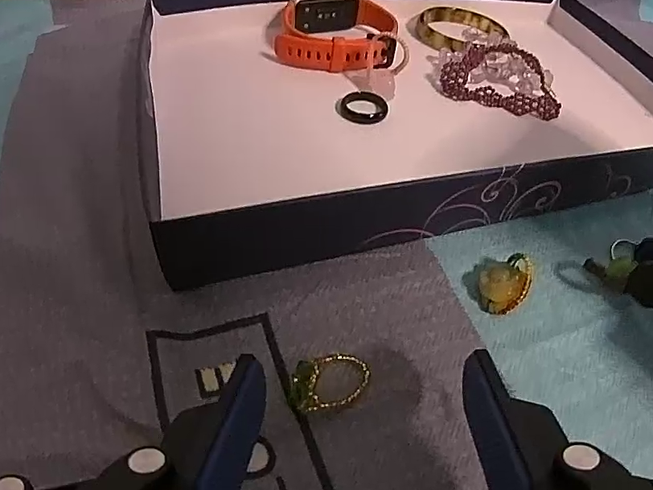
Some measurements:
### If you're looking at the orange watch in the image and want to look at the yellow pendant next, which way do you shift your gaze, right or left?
Right.

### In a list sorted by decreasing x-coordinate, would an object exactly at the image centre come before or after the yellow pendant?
After.

